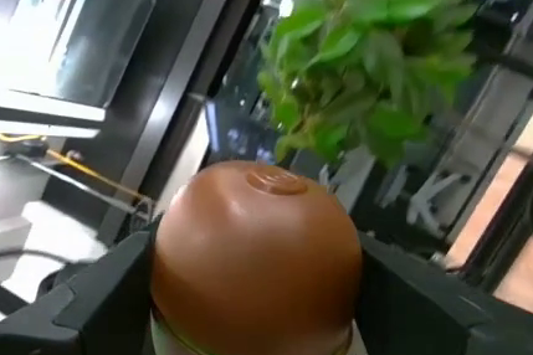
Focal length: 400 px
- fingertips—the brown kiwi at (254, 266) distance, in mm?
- Approximately 29 millimeters
